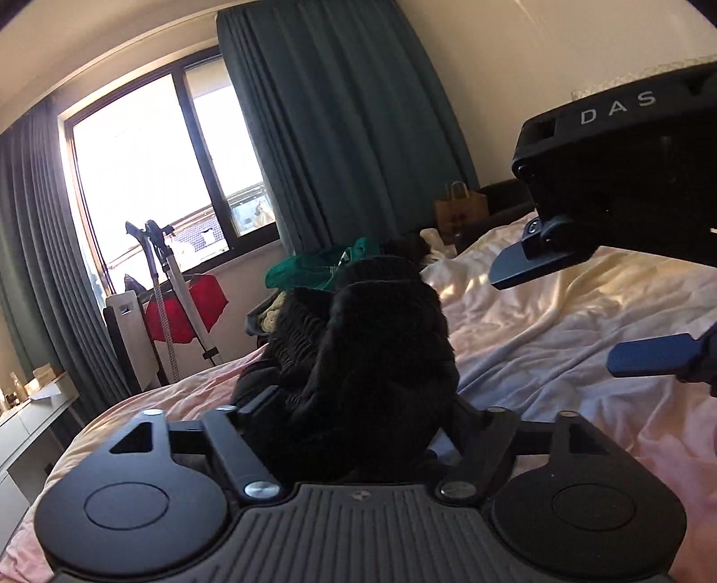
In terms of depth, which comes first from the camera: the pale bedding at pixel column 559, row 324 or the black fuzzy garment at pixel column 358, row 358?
That would be the black fuzzy garment.
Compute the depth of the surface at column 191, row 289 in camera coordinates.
It's about 127.7 cm away.
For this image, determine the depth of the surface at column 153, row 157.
Estimated at 156.0 cm.
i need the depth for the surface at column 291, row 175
Approximately 157.5 cm.
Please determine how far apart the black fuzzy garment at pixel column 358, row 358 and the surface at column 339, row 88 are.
It's about 187.6 cm.
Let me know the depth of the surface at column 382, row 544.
About 4.6 cm from the camera.
